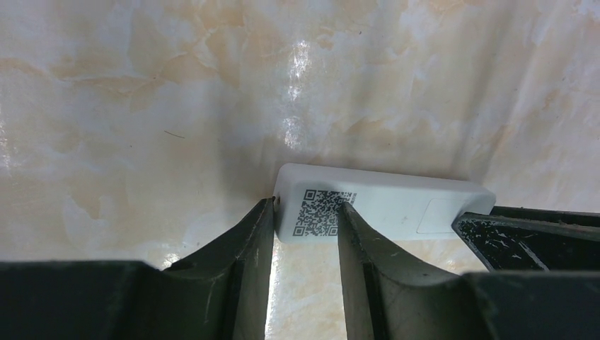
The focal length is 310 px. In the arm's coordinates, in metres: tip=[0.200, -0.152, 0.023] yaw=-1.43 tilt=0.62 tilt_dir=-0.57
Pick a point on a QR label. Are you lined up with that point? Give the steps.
QR label: at (321, 202)
Spot straight below the gripper: (305, 209)
Error right in the picture ≈ 0.005 m
Error up in the picture ≈ 0.006 m
Picture right, in the arm's axes = (cos(yaw), sin(yaw)) = (cos(-1.43), sin(-1.43)) = (0.140, -0.990)
Picture up, in the arm's axes = (-sin(yaw), cos(yaw)) = (0.990, 0.140)
Move = error right × picture right + error up × picture up = 0.005 × (0.140, -0.990) + 0.006 × (0.990, 0.140) = (0.007, -0.004) m
Target = tip + move = (0.200, -0.152) + (0.007, -0.004) = (0.207, -0.156) m
Distance to move = √(0.007² + (-0.004)²) = 0.008 m
Lined up (within 0.02 m)? 0.008 < 0.02, so yes
